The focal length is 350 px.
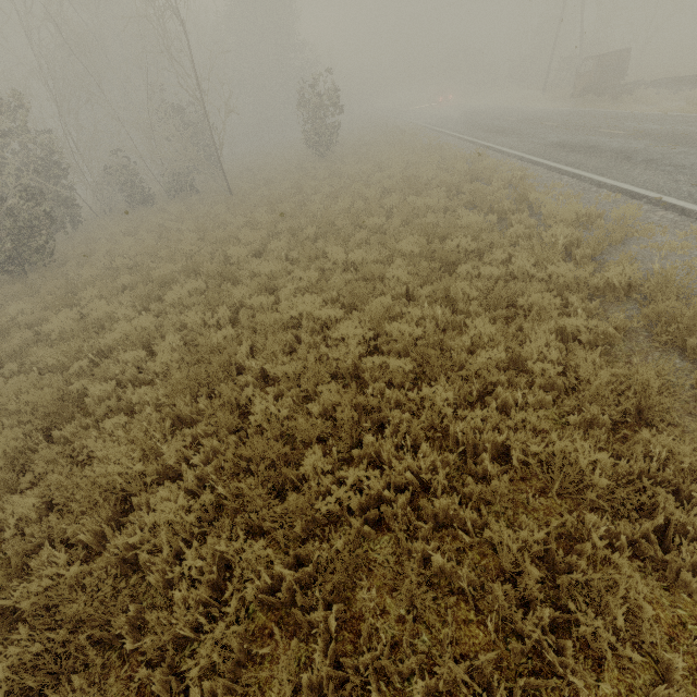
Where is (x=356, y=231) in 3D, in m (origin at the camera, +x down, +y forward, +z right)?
(-3.52, 10.48, 0.25)

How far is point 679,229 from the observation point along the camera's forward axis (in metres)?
7.20

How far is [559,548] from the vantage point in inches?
126

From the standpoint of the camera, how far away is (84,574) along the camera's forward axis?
3.69m

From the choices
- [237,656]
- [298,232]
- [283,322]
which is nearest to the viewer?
[237,656]

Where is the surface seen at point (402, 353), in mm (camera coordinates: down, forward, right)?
(80, 5664, 876)

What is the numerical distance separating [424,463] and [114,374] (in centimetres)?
607

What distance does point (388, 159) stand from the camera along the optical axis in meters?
18.8

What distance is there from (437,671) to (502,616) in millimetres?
799

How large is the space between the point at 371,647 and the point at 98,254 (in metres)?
15.7

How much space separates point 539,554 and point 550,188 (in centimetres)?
1098

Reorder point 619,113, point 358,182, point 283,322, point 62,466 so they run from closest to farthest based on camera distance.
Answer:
point 62,466
point 283,322
point 358,182
point 619,113

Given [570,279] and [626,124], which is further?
[626,124]

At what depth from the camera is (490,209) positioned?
1036cm

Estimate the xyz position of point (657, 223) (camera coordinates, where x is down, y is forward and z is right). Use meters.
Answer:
(-2.71, 7.56, 6.70)

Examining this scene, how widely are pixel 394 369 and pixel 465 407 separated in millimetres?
1134

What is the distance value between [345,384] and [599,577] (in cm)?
366

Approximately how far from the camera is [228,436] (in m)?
4.90

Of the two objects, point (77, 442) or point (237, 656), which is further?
point (77, 442)

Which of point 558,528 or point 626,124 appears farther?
point 626,124
